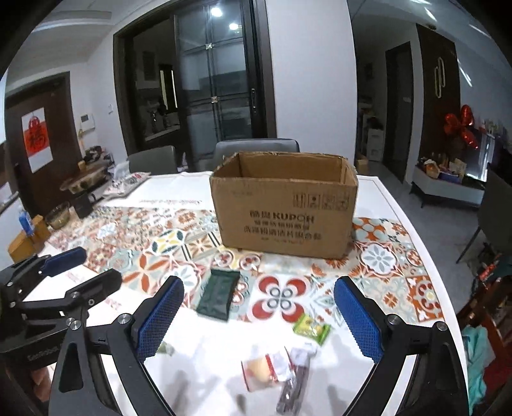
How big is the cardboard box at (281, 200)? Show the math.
Physical span ≈ 22.6 cm
Endpoints: (211, 193), (354, 209)
Span in pixels = √((354 − 211)² + (209 − 193)²) = 144 px
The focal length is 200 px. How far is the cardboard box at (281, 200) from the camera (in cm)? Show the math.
Distance from the camera = focal length × physical span / span in pixels = 200 × 22.6 / 144 = 31.4 cm
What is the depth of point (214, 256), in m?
0.373
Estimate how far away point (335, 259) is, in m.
0.340
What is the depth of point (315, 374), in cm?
18.0
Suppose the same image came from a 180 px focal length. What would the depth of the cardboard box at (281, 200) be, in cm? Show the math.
Distance from the camera = focal length × physical span / span in pixels = 180 × 22.6 / 144 = 28.3 cm
